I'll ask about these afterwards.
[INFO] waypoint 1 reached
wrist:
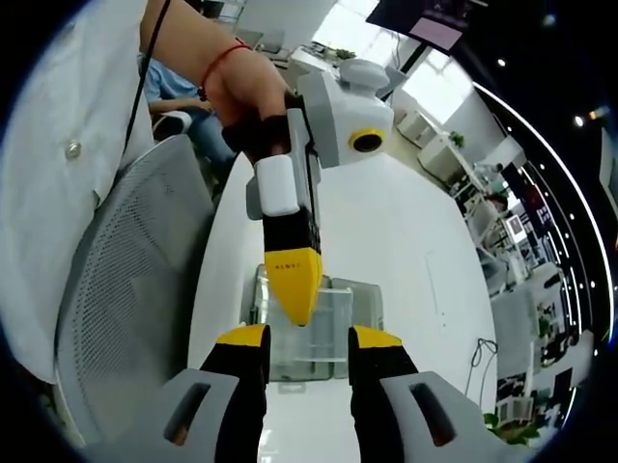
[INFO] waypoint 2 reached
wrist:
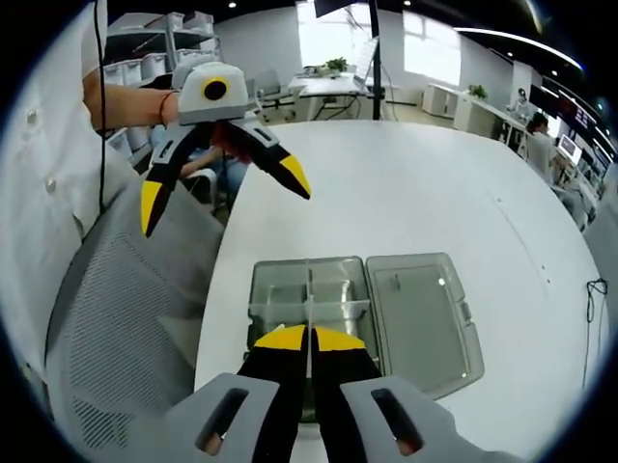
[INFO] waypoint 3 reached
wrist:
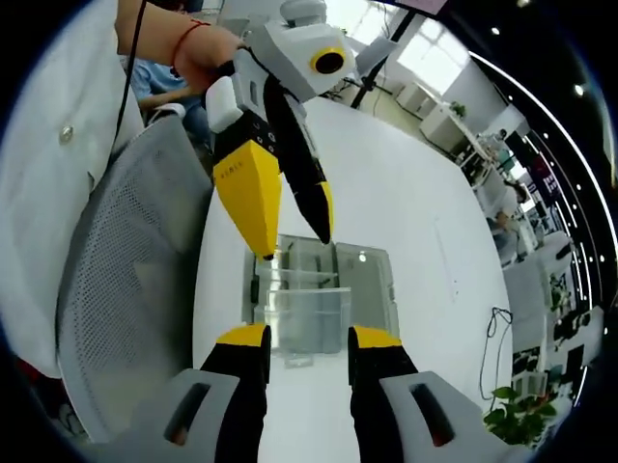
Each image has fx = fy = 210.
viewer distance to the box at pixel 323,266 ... 32.4 cm
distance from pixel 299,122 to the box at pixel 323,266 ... 22.4 cm
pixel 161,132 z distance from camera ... 18.3 cm
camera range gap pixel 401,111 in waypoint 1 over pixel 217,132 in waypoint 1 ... 311.6 cm
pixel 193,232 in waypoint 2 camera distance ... 27.3 cm
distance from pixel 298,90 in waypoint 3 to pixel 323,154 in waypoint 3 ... 34.6 cm
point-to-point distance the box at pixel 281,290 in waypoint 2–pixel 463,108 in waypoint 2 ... 410.0 cm
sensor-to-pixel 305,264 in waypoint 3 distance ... 32.4 cm
